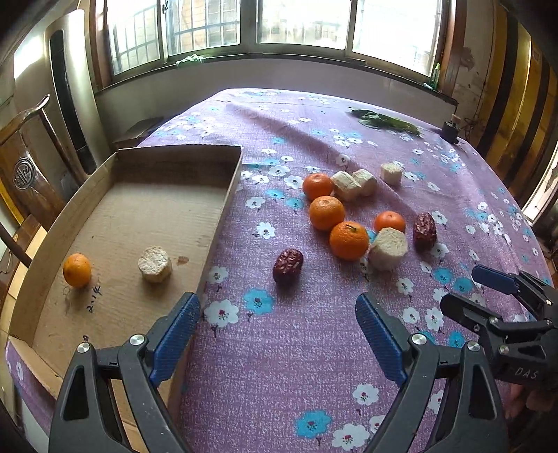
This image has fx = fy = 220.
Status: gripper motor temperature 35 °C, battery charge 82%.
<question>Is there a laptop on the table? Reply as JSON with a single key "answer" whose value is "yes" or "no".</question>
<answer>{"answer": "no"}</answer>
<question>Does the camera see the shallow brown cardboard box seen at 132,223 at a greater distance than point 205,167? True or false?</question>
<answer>false</answer>
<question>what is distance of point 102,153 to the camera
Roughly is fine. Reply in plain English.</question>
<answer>About 1.25 m from the camera.</answer>
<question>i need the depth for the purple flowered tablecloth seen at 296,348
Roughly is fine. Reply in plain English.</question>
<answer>I'd estimate 0.14 m.</answer>
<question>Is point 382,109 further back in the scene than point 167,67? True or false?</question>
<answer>false</answer>
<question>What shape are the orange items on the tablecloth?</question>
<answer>round</answer>
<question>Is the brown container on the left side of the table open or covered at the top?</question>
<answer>open</answer>
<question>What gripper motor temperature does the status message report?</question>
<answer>35 °C</answer>
